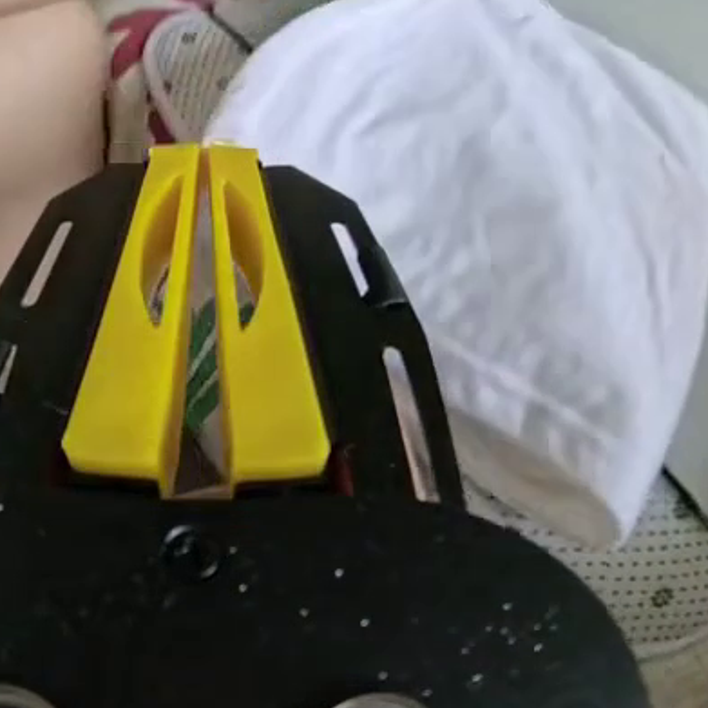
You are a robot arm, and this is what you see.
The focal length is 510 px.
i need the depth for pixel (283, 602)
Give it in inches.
2 in.
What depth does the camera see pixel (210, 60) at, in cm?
31 cm.
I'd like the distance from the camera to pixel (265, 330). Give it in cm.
8 cm.
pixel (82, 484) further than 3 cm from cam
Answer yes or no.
Yes.
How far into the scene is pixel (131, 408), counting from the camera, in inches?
3 in.
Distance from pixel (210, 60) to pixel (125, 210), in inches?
11 in.
